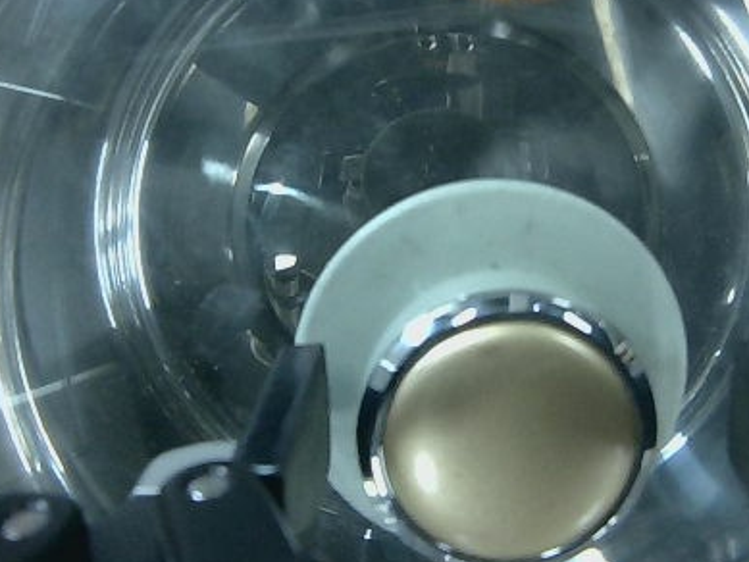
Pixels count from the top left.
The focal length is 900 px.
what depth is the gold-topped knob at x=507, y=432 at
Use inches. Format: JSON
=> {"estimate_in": 5.1}
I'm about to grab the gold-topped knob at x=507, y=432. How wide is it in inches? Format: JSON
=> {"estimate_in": 1.5}
